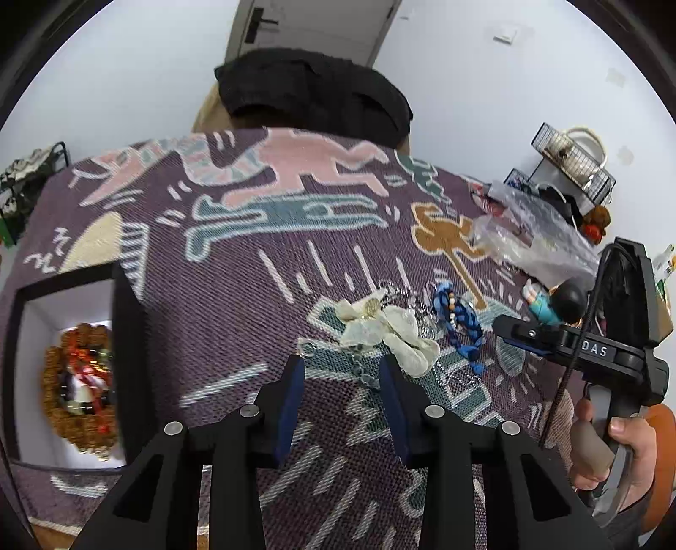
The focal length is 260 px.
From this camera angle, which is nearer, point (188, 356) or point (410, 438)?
point (410, 438)

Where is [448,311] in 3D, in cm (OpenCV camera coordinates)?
(10.3, 1.6, 23.3)

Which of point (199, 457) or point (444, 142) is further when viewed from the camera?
point (444, 142)

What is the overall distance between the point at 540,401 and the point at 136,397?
14.08 inches

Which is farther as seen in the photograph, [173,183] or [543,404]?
[173,183]

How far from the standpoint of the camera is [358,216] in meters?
0.293

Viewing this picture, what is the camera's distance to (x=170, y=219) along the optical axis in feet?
0.689

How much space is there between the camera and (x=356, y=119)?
1.554 ft

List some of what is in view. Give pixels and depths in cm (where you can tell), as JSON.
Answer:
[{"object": "wire basket", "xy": [574, 160]}, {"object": "blue braided cord", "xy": [458, 321]}, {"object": "teal dress", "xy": [541, 307], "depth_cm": 29.2}, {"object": "black garment", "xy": [312, 88], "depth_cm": 43.1}]

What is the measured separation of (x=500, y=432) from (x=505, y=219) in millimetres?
410

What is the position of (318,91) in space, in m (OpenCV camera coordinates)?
(-0.047, -0.441, 0.440)

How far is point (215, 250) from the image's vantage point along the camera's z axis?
0.678 feet

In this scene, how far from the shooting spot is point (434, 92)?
34.76 inches

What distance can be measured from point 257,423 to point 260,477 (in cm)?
8.6

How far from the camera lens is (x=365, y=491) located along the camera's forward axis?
5.16 inches

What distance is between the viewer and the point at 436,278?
0.274 meters

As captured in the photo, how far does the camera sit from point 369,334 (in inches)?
7.34

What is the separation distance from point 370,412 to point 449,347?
0.102 m
